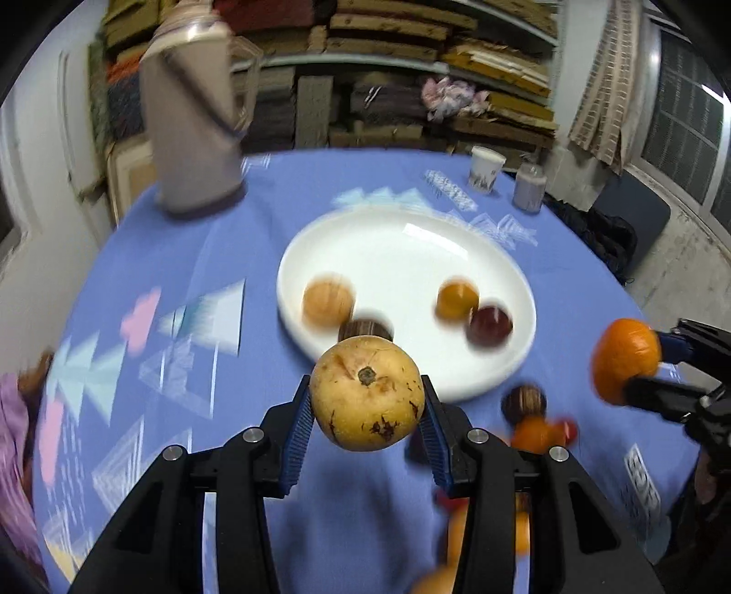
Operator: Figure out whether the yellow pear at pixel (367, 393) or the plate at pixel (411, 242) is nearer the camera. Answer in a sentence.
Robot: Between the plate at pixel (411, 242) and the yellow pear at pixel (367, 393), the lens is nearest to the yellow pear.
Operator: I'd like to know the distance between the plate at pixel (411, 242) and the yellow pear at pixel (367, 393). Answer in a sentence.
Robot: A string stretched from the plate at pixel (411, 242) to the yellow pear at pixel (367, 393) would measure 282 millimeters.
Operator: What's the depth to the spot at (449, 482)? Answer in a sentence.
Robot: The distance from the camera to the spot at (449, 482) is 63 millimeters.
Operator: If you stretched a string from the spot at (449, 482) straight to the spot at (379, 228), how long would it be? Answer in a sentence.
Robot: The real-world distance between the spot at (449, 482) and the spot at (379, 228) is approximately 318 millimeters.
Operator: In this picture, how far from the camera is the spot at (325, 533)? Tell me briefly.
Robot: The spot at (325, 533) sits 141 millimeters from the camera.
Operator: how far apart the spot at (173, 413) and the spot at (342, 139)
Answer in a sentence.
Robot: The spot at (342, 139) lies at a distance from the spot at (173, 413) of about 1395 millimeters.
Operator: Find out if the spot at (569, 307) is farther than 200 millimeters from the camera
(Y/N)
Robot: Y.
